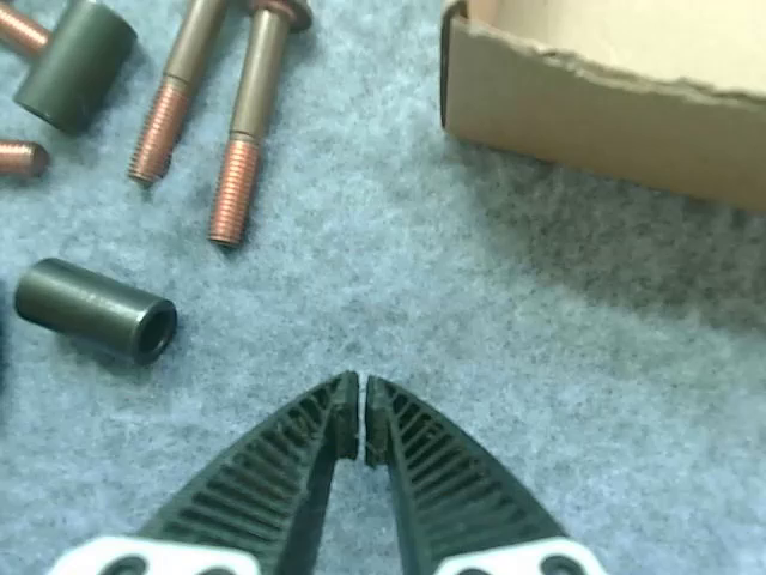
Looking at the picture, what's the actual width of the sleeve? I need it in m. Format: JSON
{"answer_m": 0.015}

